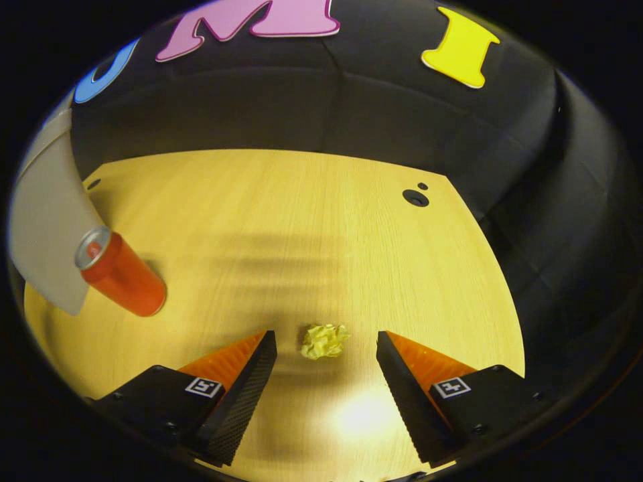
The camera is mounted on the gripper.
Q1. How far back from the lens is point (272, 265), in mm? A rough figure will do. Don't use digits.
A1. two hundred fifty-five millimetres

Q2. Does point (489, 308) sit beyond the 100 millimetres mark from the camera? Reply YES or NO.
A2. YES

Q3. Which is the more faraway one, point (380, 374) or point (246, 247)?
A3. point (246, 247)

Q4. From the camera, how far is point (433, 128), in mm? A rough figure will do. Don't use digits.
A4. three hundred seventy-three millimetres

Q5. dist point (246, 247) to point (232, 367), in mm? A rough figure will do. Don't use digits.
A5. one hundred ninety-nine millimetres

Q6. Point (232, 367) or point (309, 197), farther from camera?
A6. point (309, 197)

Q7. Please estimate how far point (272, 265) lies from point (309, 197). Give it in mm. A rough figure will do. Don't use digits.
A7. one hundred fifty-eight millimetres

